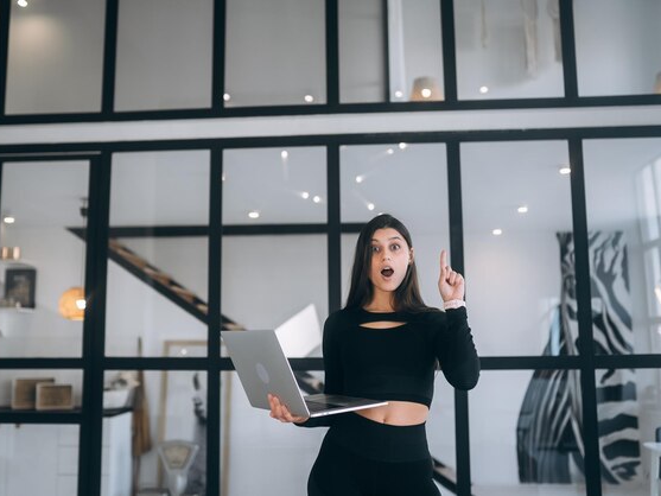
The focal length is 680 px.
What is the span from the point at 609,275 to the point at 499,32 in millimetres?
1284

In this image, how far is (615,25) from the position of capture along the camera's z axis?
3324 mm

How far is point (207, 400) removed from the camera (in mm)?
3206

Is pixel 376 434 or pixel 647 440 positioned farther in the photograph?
pixel 647 440

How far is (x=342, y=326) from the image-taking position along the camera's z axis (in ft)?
7.19

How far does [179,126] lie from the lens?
3.36 m

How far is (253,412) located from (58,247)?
1.27 metres

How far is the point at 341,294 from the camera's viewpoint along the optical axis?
3206 millimetres

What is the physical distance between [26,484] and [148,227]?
1.37 metres

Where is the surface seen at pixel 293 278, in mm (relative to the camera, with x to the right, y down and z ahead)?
(-176, 145, 3250)

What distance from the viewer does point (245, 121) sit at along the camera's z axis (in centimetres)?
333

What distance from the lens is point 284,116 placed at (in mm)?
3327

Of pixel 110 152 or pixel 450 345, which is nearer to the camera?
pixel 450 345

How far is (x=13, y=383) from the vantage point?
10.9ft

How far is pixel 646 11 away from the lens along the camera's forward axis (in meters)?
3.33

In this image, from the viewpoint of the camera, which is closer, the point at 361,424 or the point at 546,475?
the point at 361,424

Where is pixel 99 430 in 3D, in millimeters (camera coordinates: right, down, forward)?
(-1107, 871, 3230)

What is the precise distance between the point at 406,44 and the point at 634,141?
46.5 inches

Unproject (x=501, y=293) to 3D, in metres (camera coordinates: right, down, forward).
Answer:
(0.80, 0.21, 3.17)

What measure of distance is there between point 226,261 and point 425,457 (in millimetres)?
1577

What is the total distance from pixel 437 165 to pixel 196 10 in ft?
4.82
